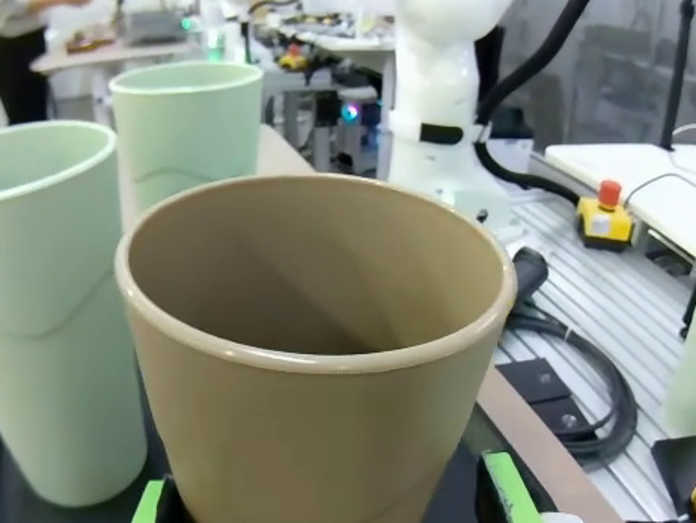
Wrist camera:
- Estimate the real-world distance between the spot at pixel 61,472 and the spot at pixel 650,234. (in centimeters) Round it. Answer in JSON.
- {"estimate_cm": 89}
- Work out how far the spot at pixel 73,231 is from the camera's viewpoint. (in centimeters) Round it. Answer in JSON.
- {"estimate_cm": 16}
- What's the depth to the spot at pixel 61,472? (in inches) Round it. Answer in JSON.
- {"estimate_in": 8}
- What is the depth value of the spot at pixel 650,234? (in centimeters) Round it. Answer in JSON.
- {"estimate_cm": 82}
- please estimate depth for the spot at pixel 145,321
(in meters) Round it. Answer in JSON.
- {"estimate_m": 0.08}
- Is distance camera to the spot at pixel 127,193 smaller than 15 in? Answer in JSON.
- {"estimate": false}
